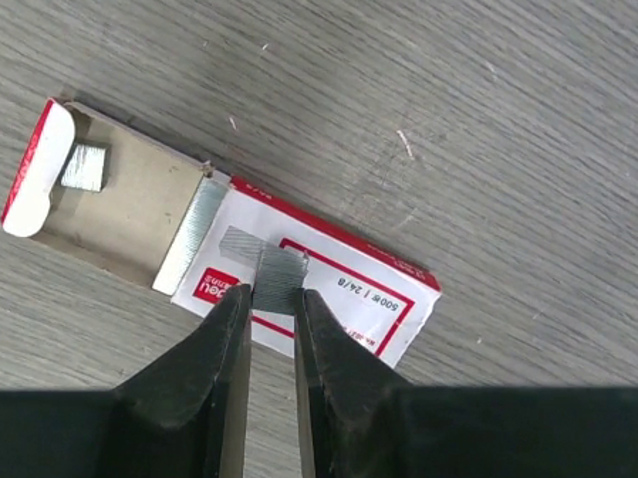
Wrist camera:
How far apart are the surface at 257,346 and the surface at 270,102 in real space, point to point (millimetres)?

76 mm

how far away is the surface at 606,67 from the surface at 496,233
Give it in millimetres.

54 mm

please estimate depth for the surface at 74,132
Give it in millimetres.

134 mm

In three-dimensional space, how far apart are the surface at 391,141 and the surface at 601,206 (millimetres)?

68 mm

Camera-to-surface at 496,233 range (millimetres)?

172 mm

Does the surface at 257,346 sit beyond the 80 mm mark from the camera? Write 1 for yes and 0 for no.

1

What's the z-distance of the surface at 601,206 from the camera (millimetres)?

172 mm

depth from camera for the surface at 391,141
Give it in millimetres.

158 mm

